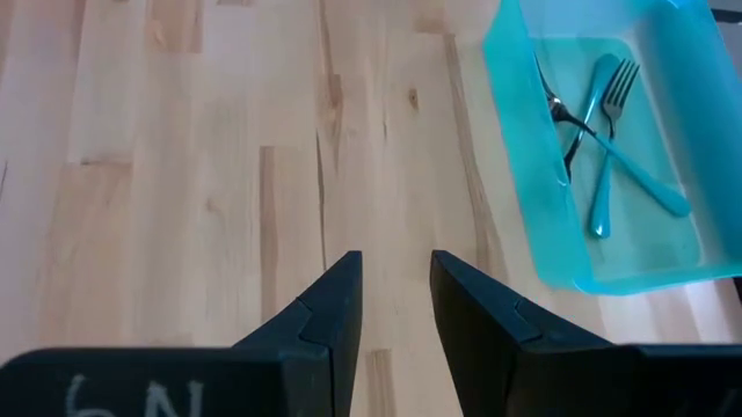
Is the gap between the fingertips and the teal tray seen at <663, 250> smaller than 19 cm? no
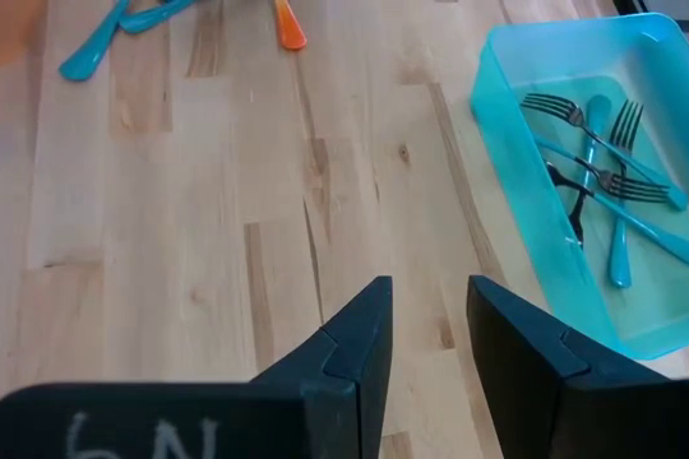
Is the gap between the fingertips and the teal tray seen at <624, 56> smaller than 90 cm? yes
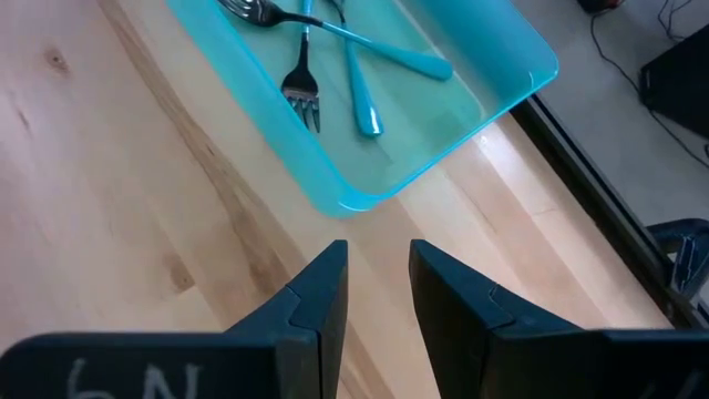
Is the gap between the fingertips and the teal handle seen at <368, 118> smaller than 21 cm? yes
